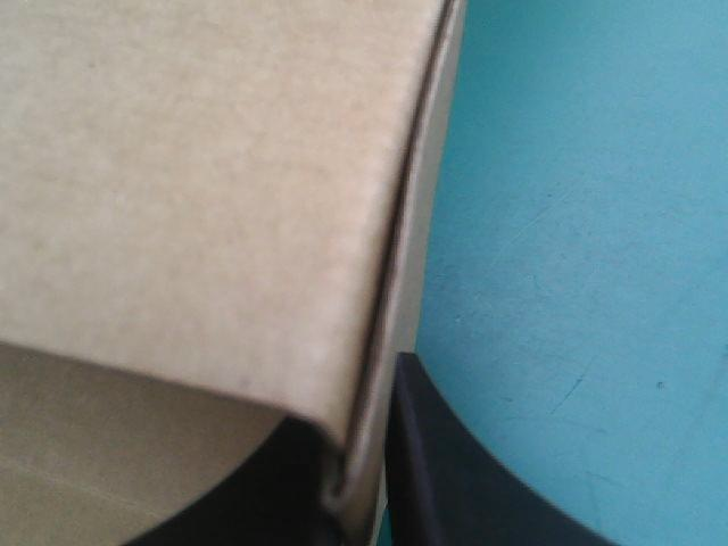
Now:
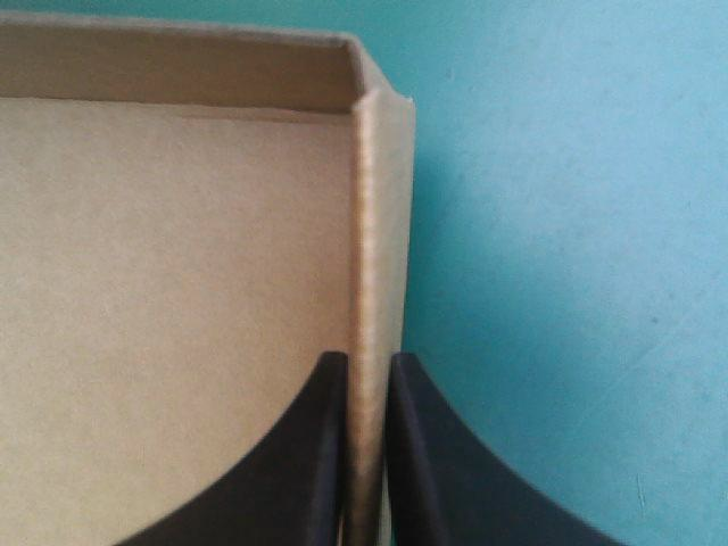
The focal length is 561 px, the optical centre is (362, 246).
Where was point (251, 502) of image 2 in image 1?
on the gripper
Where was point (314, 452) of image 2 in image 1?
on the gripper
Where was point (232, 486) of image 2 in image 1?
on the gripper
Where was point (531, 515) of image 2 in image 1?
on the gripper
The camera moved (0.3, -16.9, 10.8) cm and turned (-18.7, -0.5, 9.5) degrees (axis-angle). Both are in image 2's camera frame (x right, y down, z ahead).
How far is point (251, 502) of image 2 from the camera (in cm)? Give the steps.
Same point in image 1: it moves with the camera, so can't triangulate
Depth ≈ 6.7 cm
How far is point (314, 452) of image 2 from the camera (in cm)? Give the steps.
Same point in image 1: it moves with the camera, so can't triangulate
Depth ≈ 8.1 cm
